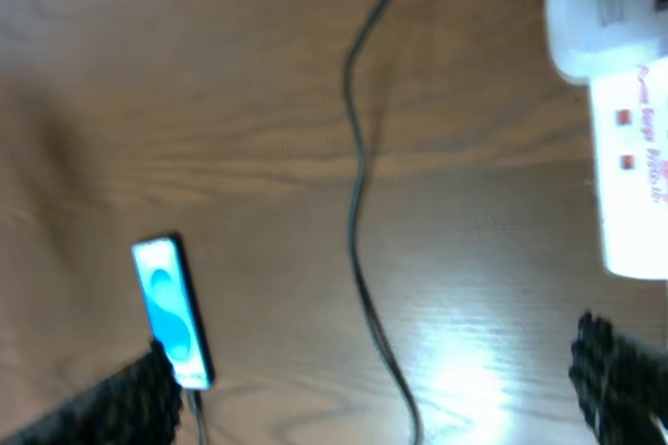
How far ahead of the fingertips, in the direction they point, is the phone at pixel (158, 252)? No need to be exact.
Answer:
approximately 11in
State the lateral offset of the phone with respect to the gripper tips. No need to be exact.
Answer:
8in to the left
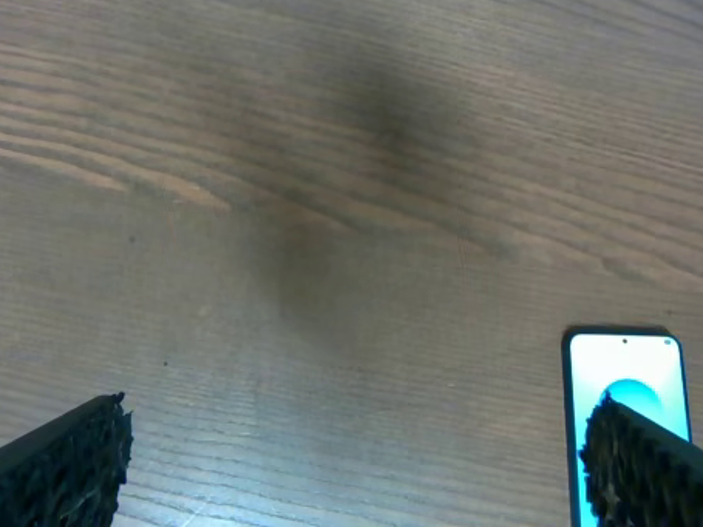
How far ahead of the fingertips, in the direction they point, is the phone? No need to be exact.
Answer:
approximately 7in
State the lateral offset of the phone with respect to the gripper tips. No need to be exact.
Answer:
6in to the right
